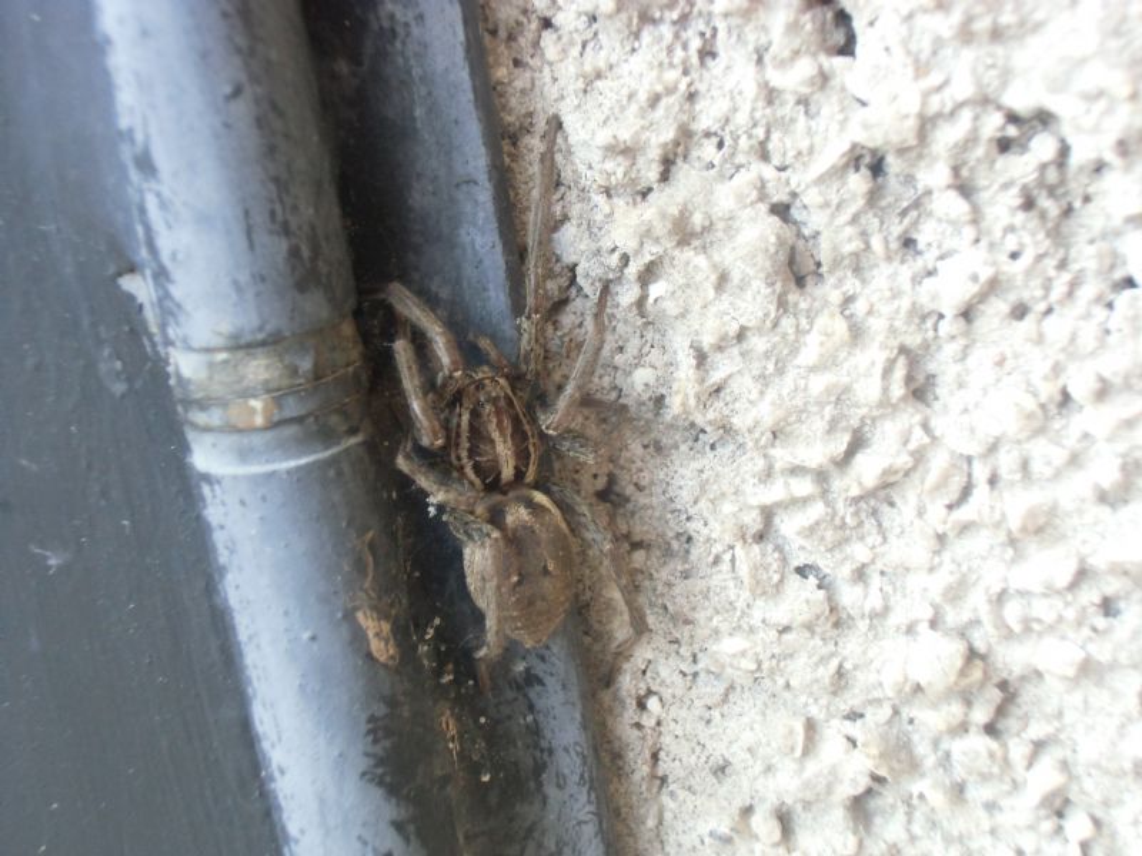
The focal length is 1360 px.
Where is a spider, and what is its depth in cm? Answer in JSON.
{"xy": [506, 451], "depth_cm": 11.0}
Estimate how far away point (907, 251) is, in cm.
9.3
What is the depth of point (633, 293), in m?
0.10
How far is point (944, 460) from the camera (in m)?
0.10
